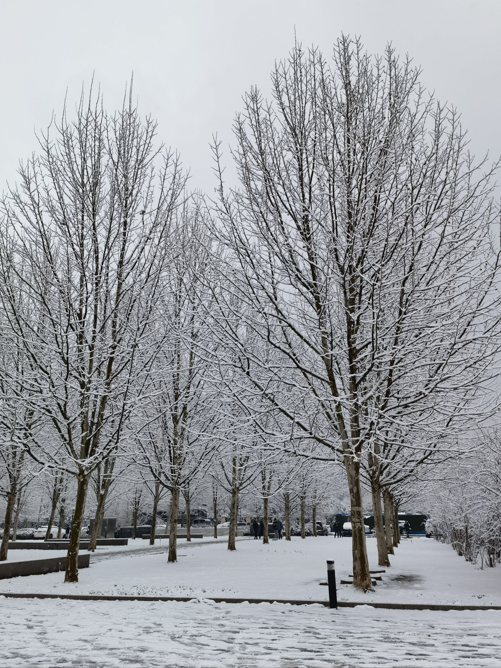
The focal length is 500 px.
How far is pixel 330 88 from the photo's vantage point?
36.0 ft

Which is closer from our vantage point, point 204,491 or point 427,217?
point 427,217

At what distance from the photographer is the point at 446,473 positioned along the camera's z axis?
19250 millimetres

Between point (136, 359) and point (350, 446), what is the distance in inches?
230

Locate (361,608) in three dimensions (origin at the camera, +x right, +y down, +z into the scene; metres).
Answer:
(1.78, 4.40, 7.97)

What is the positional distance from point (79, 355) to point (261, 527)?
33.8 metres

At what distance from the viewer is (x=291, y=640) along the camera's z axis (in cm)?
591

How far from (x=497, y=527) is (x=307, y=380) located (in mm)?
10061

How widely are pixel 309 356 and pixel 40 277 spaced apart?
6676 millimetres

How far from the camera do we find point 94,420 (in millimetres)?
13031

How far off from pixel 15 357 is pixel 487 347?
12280mm

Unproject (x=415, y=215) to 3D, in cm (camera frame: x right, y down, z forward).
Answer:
(362, -259, 1090)

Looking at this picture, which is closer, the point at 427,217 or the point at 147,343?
the point at 427,217

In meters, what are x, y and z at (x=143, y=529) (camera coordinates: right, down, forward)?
(-8.32, 15.25, 38.72)

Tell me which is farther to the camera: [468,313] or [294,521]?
[294,521]

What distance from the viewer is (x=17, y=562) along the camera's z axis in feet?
39.4

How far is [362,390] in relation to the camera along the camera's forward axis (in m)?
10.5

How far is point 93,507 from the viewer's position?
41.8m

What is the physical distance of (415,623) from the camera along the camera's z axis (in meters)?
6.98

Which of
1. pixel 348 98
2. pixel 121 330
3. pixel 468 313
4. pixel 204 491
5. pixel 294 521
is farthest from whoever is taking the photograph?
pixel 294 521

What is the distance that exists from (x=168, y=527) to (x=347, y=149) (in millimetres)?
33327

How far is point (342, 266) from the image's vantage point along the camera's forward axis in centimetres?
999

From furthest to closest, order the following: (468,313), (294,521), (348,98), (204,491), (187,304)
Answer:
(294,521), (204,491), (187,304), (348,98), (468,313)
